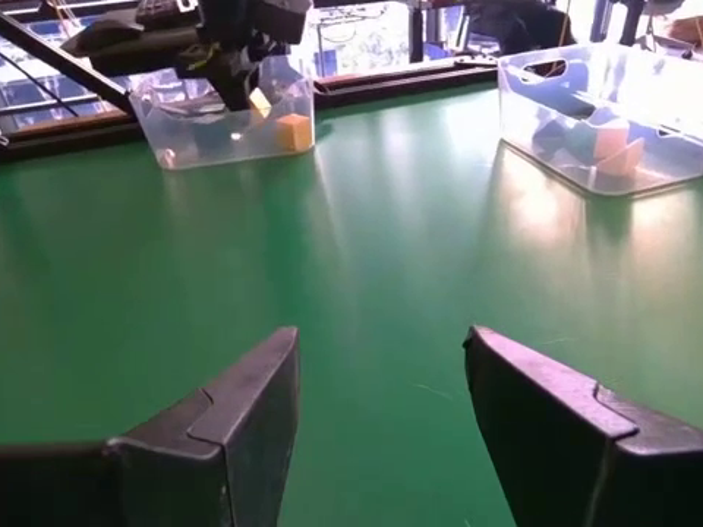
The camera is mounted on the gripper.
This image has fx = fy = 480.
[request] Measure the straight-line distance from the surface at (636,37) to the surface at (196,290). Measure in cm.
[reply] The surface at (636,37) and the surface at (196,290) are 376.4 cm apart.
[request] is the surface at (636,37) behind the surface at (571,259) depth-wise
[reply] Yep
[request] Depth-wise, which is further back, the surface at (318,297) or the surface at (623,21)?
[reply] Ranking the surface at (318,297) and the surface at (623,21) by depth, the farther comes out as the surface at (623,21).
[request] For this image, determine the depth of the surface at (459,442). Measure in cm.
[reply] Relative to the camera, the surface at (459,442) sits at a depth of 23.2 cm.
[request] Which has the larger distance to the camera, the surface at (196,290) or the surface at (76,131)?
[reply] Comparing the surface at (76,131) and the surface at (196,290), the more distant object is the surface at (76,131).
